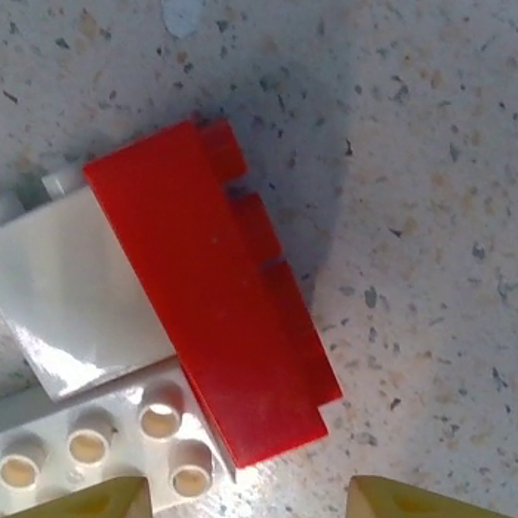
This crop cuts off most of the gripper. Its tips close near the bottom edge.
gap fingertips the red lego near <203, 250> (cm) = 4
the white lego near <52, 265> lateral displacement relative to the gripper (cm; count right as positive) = -4
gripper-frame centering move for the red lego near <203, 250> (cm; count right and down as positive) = -1, -3
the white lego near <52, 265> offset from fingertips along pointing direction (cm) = 4
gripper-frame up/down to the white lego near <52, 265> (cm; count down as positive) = -3
